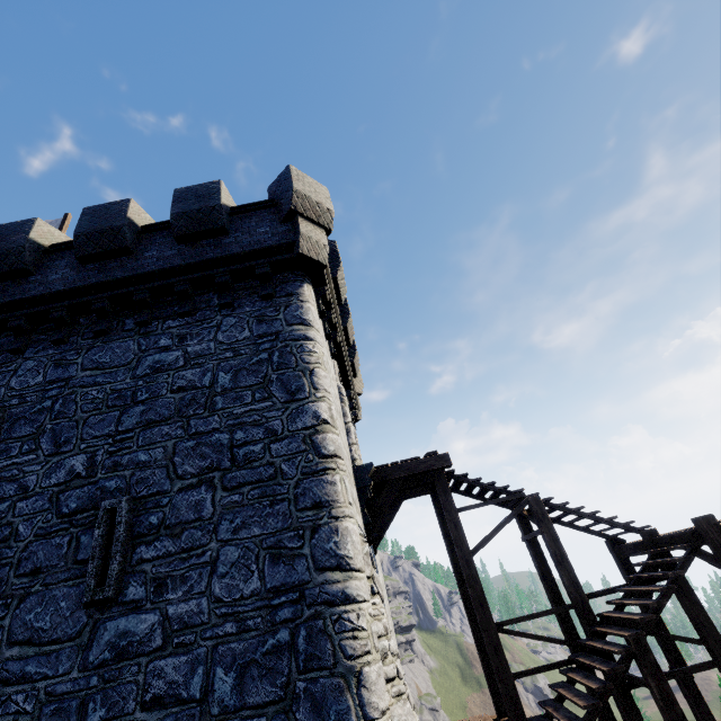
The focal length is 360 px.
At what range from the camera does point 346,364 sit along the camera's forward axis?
1337 cm

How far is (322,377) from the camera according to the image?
24.9 ft

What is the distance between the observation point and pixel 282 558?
5684 millimetres

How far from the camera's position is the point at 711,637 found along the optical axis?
7965 millimetres

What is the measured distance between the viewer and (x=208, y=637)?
5219 millimetres

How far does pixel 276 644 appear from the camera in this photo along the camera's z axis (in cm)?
510

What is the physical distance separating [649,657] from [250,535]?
303 inches

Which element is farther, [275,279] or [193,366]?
[275,279]

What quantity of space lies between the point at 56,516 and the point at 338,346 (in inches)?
322

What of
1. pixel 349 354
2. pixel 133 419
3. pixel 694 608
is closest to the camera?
pixel 133 419

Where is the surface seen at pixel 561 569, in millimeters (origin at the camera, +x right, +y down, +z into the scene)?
(4990, 5185, 8945)

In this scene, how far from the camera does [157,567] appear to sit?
19.0ft

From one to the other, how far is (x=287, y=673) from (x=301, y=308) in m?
6.61

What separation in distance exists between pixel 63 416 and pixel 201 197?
6.18 m

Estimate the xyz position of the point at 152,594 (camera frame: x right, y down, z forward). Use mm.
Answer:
(-3216, 3617, 5578)

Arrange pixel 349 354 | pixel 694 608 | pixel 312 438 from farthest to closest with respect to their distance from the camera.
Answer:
pixel 349 354 → pixel 694 608 → pixel 312 438

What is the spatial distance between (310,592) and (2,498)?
6.04 metres

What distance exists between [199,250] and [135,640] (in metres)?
7.99

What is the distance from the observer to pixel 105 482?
6.62 metres

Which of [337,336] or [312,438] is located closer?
[312,438]

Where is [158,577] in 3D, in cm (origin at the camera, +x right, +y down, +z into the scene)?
(-320, 343, 570)

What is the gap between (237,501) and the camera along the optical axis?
622 cm

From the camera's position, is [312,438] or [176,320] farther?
[176,320]
